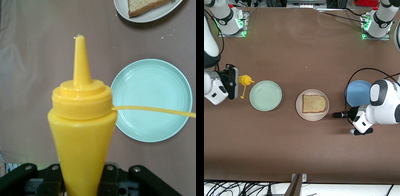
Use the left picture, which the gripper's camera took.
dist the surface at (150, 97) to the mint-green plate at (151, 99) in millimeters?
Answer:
6 mm
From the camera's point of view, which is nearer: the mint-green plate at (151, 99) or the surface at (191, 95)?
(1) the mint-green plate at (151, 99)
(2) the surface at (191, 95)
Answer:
2
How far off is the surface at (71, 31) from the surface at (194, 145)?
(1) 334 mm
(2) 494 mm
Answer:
2
